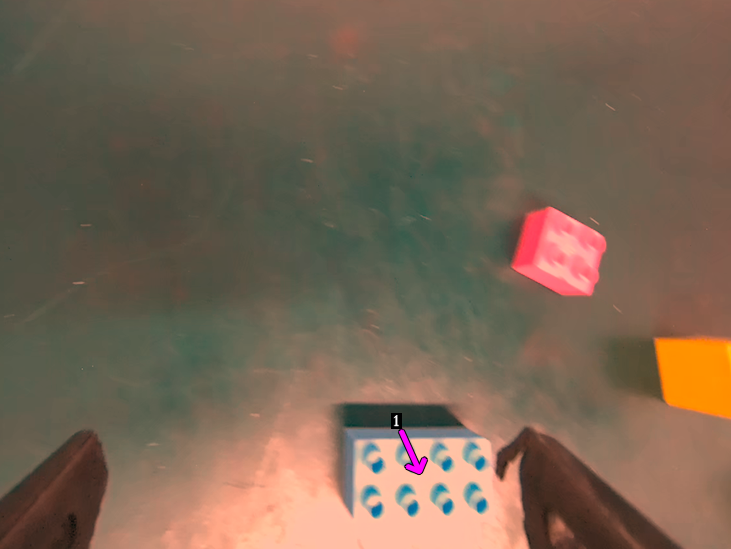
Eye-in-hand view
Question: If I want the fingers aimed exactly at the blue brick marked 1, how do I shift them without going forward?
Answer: In the wrist camera view, aligning the jaws with the blue brick marked 1 takes a move of 4.7 cm to the right and 8.9 cm down.

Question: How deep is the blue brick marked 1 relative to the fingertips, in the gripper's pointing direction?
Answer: The approach-axis offset between the TCP and the blue brick marked 1 is 5.9 cm.

